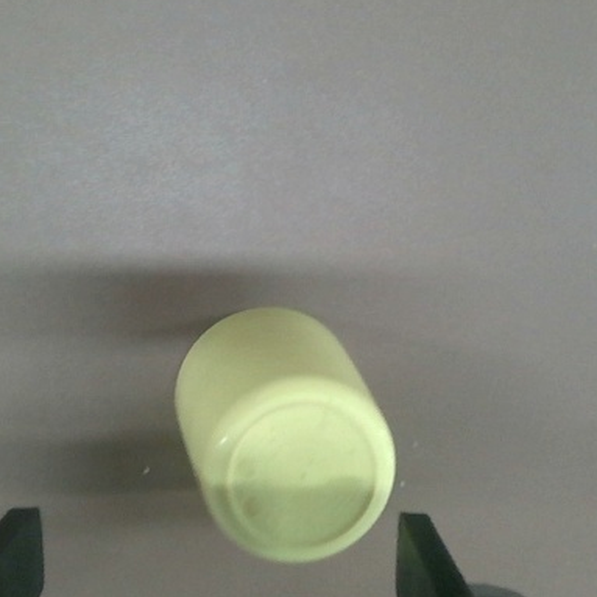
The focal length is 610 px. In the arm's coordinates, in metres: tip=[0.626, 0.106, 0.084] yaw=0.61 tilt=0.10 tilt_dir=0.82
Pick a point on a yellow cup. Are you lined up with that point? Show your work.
Yellow cup: at (287, 438)
Spot straight below the gripper: (225, 514)
Gap right in the picture ≈ 0.018 m
Gap up in the picture ≈ 0.021 m
Picture right, in the arm's axes = (cos(yaw), sin(yaw)) = (cos(0.61), sin(0.61)) = (0.820, 0.573)
Picture up, in the arm's axes = (-sin(yaw), cos(yaw)) = (-0.573, 0.820)
Move = gap right × picture right + gap up × picture up = 0.018 × (0.820, 0.573) + 0.021 × (-0.573, 0.820) = (0.003, 0.028) m
Target = tip + move = (0.626, 0.106) + (0.003, 0.028) = (0.629, 0.134) m
Distance to move = √(0.003² + 0.028²) = 0.028 m
Lined up (within 0.02 m)? 0.028 ≥ 0.02, so no
